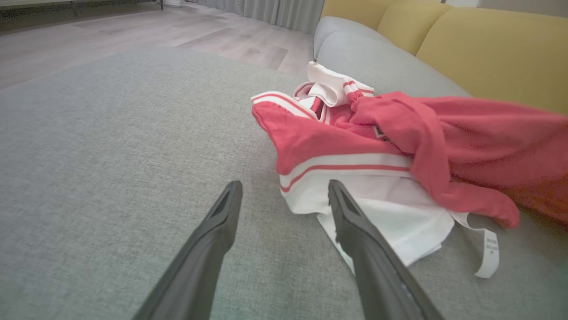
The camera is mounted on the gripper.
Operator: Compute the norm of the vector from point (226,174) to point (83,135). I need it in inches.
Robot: 4.8 in
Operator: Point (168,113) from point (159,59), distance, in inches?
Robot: 6.6 in
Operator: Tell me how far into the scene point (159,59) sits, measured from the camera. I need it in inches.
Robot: 12.4 in
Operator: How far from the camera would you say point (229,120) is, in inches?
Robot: 8.6 in
